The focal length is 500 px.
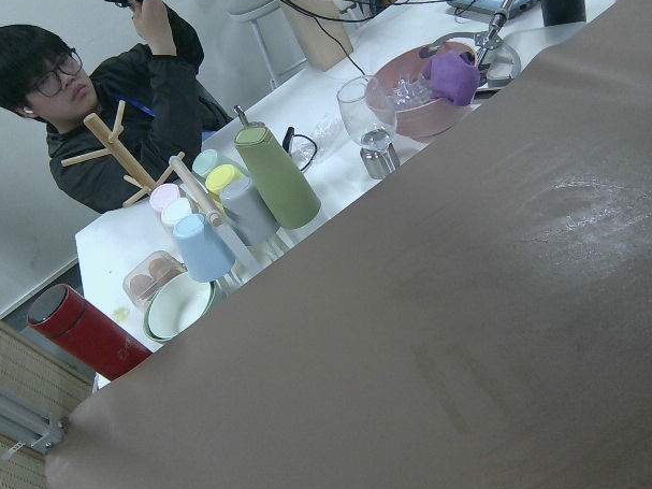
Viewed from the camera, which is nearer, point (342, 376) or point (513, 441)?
point (513, 441)

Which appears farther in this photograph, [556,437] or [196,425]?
[196,425]

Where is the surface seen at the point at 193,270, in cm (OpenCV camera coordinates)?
(-19.3, 3.8, 73.0)

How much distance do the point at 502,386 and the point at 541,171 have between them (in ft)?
0.886

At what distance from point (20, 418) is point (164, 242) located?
18.83 inches

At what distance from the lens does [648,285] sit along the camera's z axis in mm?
440

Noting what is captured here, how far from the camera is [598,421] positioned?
387 millimetres

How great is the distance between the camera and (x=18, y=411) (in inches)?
22.77

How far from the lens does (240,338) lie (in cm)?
60.7

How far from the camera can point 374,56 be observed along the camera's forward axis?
45.45 inches

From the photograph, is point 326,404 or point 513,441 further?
point 326,404

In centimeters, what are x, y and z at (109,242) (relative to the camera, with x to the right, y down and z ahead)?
(-48.2, -0.5, 111.1)

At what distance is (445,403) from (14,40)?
116.1 centimetres

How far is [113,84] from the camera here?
129.7 cm

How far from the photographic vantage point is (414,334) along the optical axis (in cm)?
50.8

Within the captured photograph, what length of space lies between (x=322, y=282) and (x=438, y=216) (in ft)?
0.527

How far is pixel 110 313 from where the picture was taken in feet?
3.036
